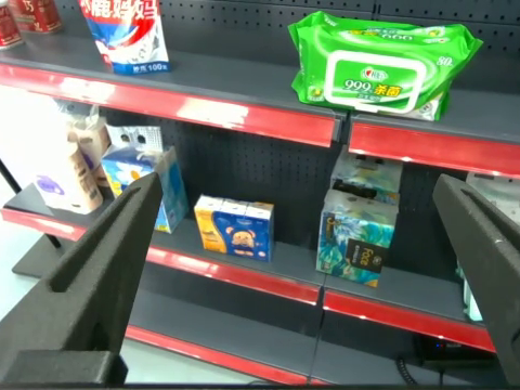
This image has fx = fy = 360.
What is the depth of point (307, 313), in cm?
105.1
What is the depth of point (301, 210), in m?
0.88
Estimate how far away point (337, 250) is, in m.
0.69
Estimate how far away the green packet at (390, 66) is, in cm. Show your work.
Real span ≈ 18.6 cm
Edges: (300, 58), (456, 73)
Span in the image = sqrt((456 - 300)^2 + (73 - 58)^2) = 157 px
Distance = focal length * real span / span in the image = 360 * 18.6 / 157 = 42.6 cm
